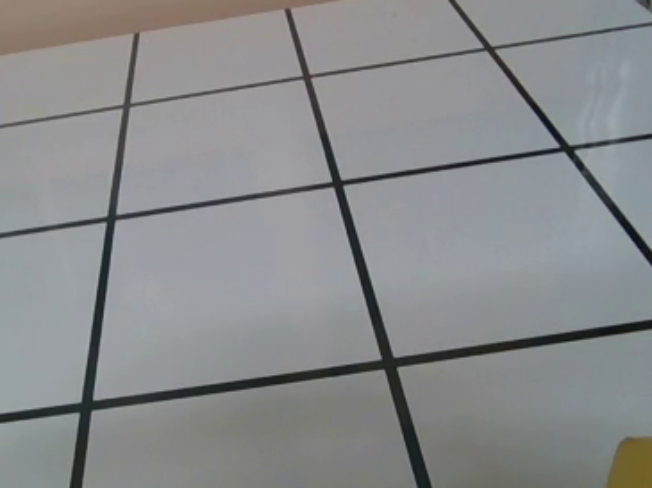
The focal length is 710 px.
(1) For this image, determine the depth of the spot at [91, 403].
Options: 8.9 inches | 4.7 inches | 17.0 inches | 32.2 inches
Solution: 8.9 inches
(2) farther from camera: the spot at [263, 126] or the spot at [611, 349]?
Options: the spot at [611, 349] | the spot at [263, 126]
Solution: the spot at [263, 126]
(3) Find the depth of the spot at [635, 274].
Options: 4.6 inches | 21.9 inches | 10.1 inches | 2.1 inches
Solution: 10.1 inches
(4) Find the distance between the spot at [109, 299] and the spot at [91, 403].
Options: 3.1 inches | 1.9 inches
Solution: 1.9 inches
